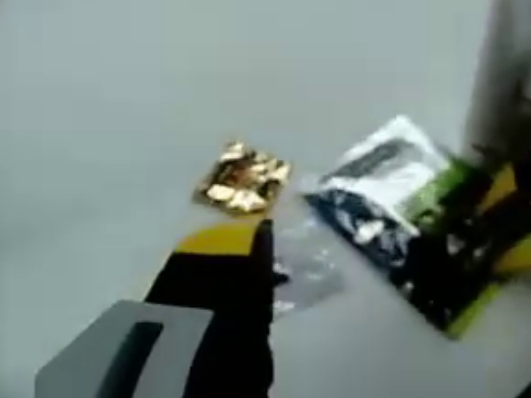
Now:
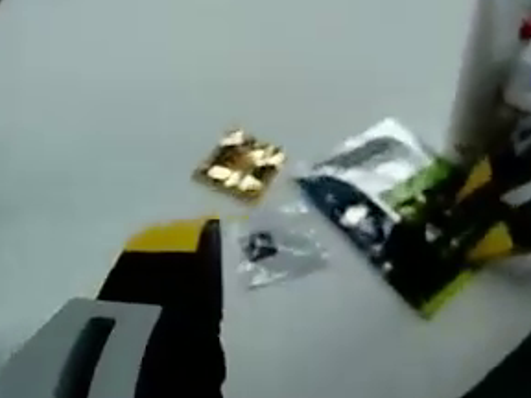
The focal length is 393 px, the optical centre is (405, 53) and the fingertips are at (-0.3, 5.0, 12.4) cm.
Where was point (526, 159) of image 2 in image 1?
out of view
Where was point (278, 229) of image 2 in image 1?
[288, 253]
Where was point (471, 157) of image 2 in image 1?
[492, 160]
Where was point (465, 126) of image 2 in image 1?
[484, 124]
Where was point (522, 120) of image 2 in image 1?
out of view
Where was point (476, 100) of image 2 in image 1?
[495, 95]
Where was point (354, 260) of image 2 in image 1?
[373, 281]
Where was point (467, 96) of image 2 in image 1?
[485, 91]
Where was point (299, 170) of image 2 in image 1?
[306, 184]
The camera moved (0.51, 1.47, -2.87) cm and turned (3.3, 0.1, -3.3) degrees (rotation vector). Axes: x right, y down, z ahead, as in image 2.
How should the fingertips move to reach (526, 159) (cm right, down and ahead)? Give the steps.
Same point in image 1: out of view, so can't triangulate
Depth ≈ 24.7 cm
Right of the camera ≈ 8.1 cm
Down from the camera ≈ 7.1 cm
Offset = (right, down, depth) - fingertips = (8.1, 7.1, 24.7) - (-0.3, 5.0, 12.4) = (8.4, 2.1, 12.3) cm
Between the fingers? no
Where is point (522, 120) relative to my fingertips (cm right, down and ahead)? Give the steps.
Same point in image 1: out of view, so can't triangulate
Depth ≈ 26.8 cm
Right of the camera ≈ 8.3 cm
Down from the camera ≈ 4.8 cm
Offset = (right, down, depth) - fingertips = (8.3, 4.8, 26.8) - (-0.3, 5.0, 12.4) = (8.6, -0.2, 14.4) cm
Between the fingers? no
